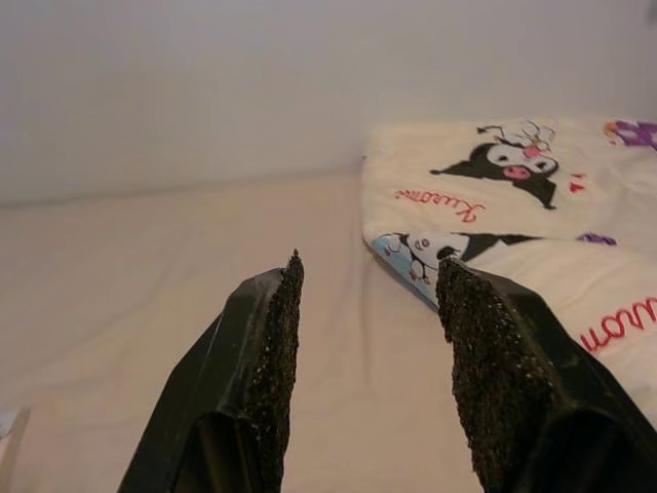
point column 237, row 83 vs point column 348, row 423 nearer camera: point column 348, row 423
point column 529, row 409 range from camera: 6.3 cm
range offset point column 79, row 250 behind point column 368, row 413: 34.4 cm
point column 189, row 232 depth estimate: 79.3 cm
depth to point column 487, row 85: 83.8 cm
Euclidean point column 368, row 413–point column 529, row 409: 41.8 cm
